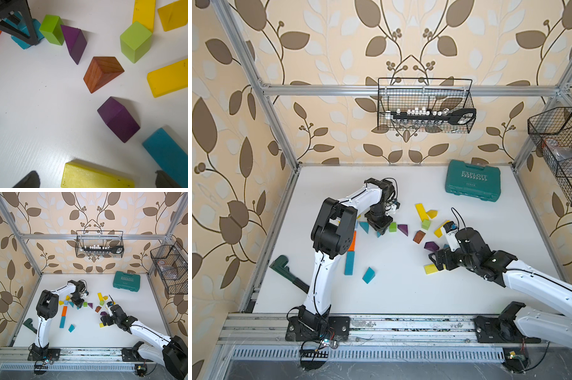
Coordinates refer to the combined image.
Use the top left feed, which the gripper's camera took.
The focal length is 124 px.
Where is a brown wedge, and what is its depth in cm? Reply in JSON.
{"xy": [101, 73], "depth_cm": 16.1}
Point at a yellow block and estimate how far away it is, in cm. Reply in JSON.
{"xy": [98, 187], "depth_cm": 14.8}
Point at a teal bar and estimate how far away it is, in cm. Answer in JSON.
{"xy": [186, 171], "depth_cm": 13.1}
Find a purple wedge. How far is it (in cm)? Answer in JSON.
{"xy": [118, 118], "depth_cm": 14.8}
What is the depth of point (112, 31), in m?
0.206
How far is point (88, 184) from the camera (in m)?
0.152
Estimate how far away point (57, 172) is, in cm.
17.8
